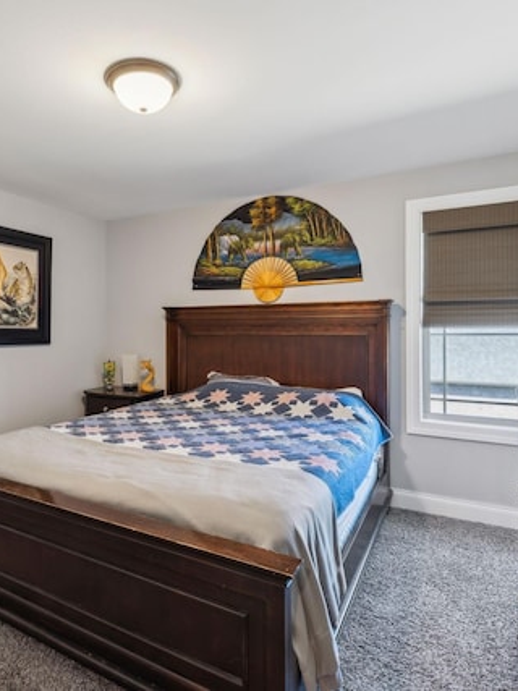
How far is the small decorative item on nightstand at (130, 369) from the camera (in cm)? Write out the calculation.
Edges: (129, 353), (130, 390)
Real size ~ 35.3 cm
Size in the image = sqrt((130 - 129)**2 + (390 - 353)**2) = 37 px
Focal length ~ 450 px
Depth = focal length * real size / size in the image = 450 * 35.3 / 37 = 429.3 cm
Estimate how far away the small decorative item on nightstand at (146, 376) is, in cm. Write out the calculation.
Edges: (146, 359), (146, 392)
Real size ~ 32.1 cm
Size in the image = 392 - 359 = 33 px
Depth = focal length * real size / size in the image = 450 * 32.1 / 33 = 437.7 cm
